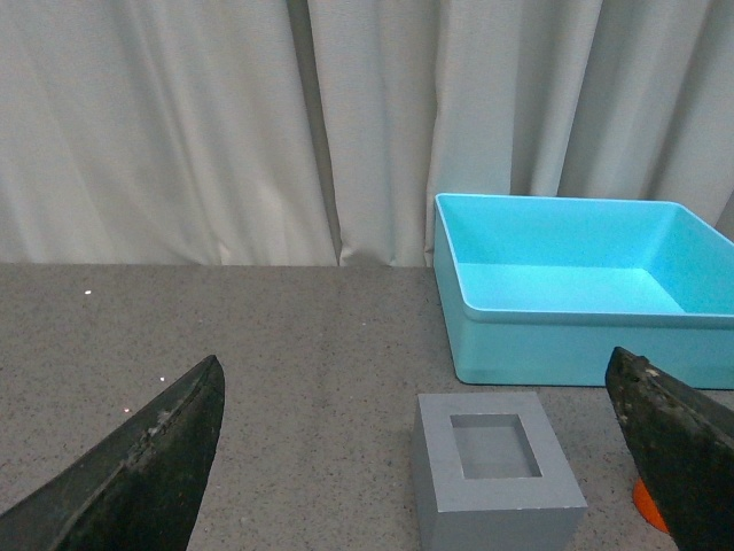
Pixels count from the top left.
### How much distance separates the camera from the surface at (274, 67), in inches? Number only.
18.9

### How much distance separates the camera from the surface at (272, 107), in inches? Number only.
19.9

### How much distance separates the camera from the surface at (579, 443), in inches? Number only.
15.7

